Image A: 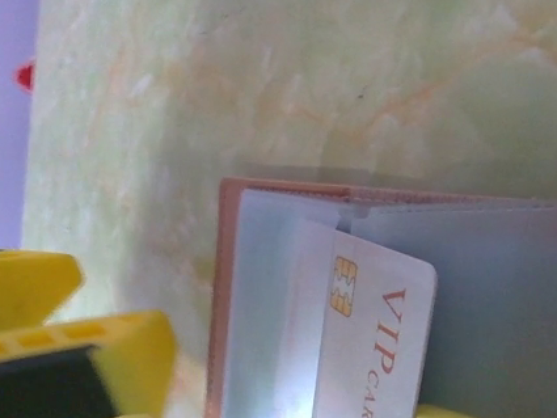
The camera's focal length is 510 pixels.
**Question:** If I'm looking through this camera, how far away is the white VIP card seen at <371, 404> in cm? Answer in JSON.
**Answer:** {"estimate_cm": 9.2}

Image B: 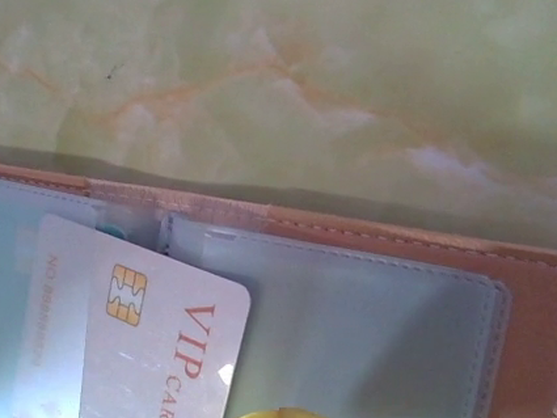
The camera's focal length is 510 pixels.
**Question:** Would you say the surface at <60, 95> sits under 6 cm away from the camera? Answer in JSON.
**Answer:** {"estimate": false}

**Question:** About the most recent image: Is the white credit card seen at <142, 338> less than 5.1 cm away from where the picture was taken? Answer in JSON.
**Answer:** {"estimate": false}

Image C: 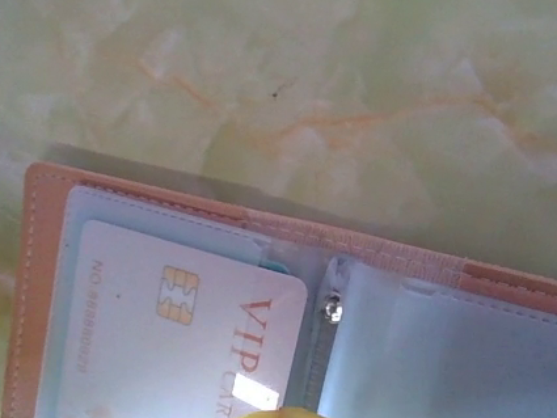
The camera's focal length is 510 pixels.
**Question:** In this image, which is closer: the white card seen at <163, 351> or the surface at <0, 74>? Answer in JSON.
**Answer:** {"estimate": "white card seen at <163, 351>"}

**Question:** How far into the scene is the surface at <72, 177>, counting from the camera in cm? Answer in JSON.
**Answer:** {"estimate_cm": 12.5}

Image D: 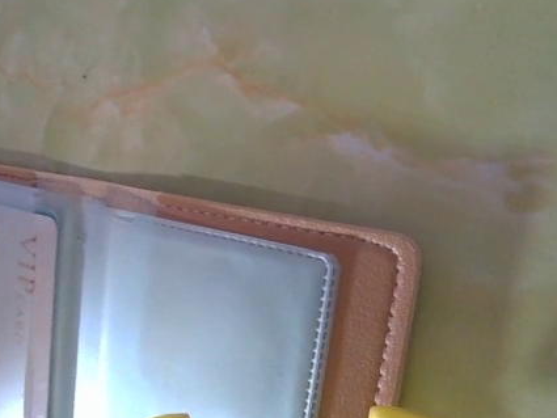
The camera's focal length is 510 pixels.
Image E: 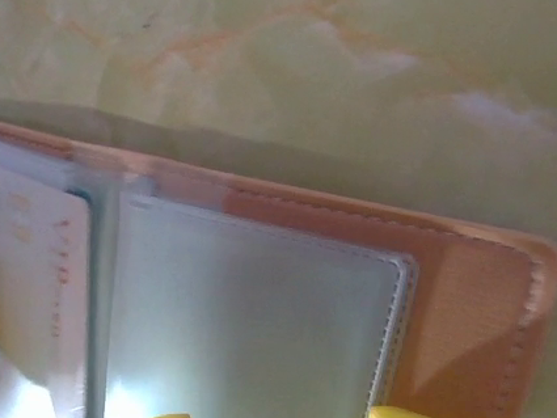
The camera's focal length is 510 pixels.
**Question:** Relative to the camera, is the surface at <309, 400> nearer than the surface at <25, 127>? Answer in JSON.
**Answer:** {"estimate": true}

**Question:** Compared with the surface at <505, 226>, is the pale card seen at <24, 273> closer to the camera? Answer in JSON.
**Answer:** {"estimate": false}

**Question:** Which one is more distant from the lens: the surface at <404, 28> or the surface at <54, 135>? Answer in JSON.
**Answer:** {"estimate": "surface at <54, 135>"}

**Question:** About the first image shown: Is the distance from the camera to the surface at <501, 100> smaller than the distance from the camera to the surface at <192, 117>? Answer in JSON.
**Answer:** {"estimate": true}

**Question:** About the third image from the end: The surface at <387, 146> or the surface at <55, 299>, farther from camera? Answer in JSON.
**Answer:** {"estimate": "surface at <55, 299>"}

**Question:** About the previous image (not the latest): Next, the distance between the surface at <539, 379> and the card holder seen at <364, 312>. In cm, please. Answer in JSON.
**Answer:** {"estimate_cm": 3.2}

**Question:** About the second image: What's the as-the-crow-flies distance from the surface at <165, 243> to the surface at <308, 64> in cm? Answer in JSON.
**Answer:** {"estimate_cm": 4.8}

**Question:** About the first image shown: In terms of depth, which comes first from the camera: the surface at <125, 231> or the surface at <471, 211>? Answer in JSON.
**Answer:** {"estimate": "surface at <471, 211>"}

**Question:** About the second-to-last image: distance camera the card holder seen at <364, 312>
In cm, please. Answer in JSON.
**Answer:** {"estimate_cm": 10.0}

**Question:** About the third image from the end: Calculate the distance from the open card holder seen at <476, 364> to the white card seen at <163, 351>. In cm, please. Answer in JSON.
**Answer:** {"estimate_cm": 6.5}

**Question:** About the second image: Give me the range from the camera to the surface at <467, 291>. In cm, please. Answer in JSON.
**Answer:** {"estimate_cm": 9.1}

